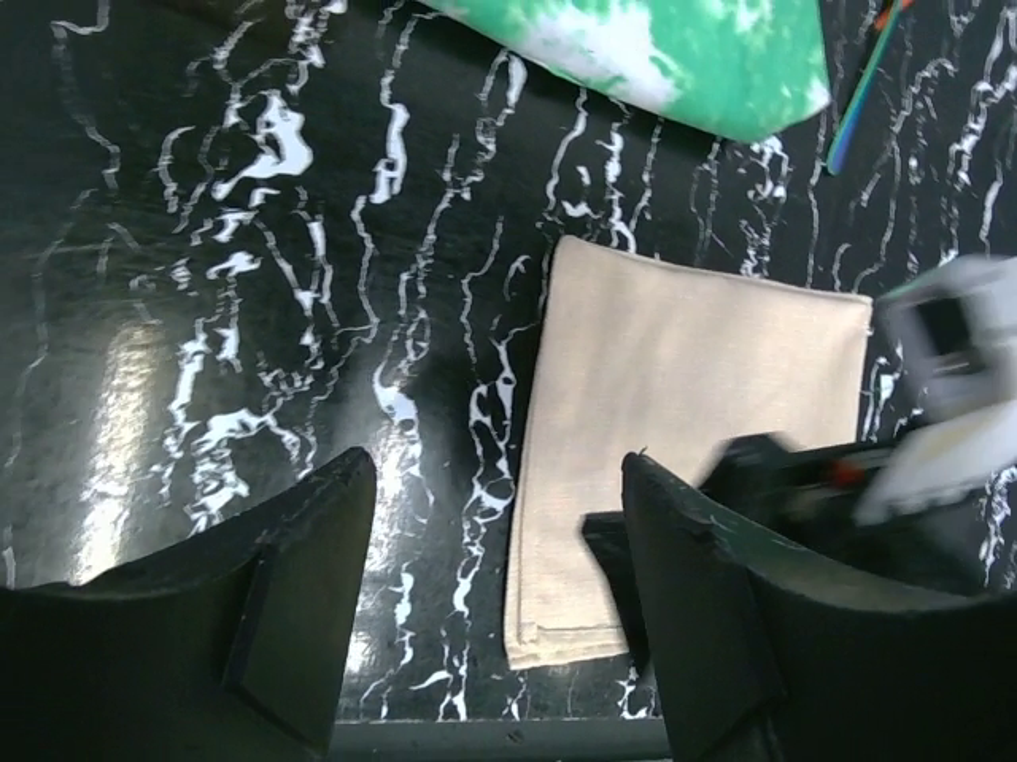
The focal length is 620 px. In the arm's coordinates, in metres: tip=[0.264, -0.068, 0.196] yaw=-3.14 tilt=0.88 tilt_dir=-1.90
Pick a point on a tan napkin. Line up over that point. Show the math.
Tan napkin: at (672, 361)
Where the gripper would land: (373, 403)
Gap right in the image ≈ 0.186 m
Gap up in the image ≈ 0.024 m
Image right, in the arm's axes = (cos(yaw), sin(yaw)) = (cos(-3.14), sin(-3.14)) = (-1.000, -0.002)
Image up, in the arm's axes = (-sin(yaw), cos(yaw)) = (0.002, -1.000)
Move = gap right × image right + gap up × image up = 0.186 × (-1.000, -0.002) + 0.024 × (0.002, -1.000) = (-0.186, -0.024) m
New position = tip + move = (0.264, -0.068) + (-0.186, -0.024) = (0.078, -0.092) m
Length of the move = √((-0.186)² + (-0.024)²) = 0.188 m
Lined up already (within 0.02 m)? 0.188 ≥ 0.02, so no
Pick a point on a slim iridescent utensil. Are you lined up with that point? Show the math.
Slim iridescent utensil: at (838, 150)
Where the gripper would land: (373, 403)
Gap right in the image ≈ 0.315 m
Gap up in the image ≈ 0.171 m
Image right, in the arm's axes = (cos(yaw), sin(yaw)) = (cos(-3.14), sin(-3.14)) = (-1.000, -0.002)
Image up, in the arm's axes = (-sin(yaw), cos(yaw)) = (0.002, -1.000)
Move = gap right × image right + gap up × image up = 0.315 × (-1.000, -0.002) + 0.171 × (0.002, -1.000) = (-0.315, -0.172) m
New position = tip + move = (0.264, -0.068) + (-0.315, -0.172) = (-0.051, -0.240) m
Length of the move = √((-0.315)² + (-0.172)²) = 0.359 m
Lined up (within 0.02 m)? 0.359 ≥ 0.02, so no
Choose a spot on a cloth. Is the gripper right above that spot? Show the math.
Cloth: at (733, 70)
Where the gripper would land: (373, 403)
Gap right in the image ≈ 0.189 m
Gap up in the image ≈ 0.186 m
Image right, in the arm's axes = (cos(yaw), sin(yaw)) = (cos(-3.14), sin(-3.14)) = (-1.000, -0.002)
Image up, in the arm's axes = (-sin(yaw), cos(yaw)) = (0.002, -1.000)
Move = gap right × image right + gap up × image up = 0.189 × (-1.000, -0.002) + 0.186 × (0.002, -1.000) = (-0.189, -0.186) m
New position = tip + move = (0.264, -0.068) + (-0.189, -0.186) = (0.075, -0.254) m
Length of the move = √((-0.189)² + (-0.186)²) = 0.265 m
Lined up (within 0.02 m)? 0.265 ≥ 0.02, so no
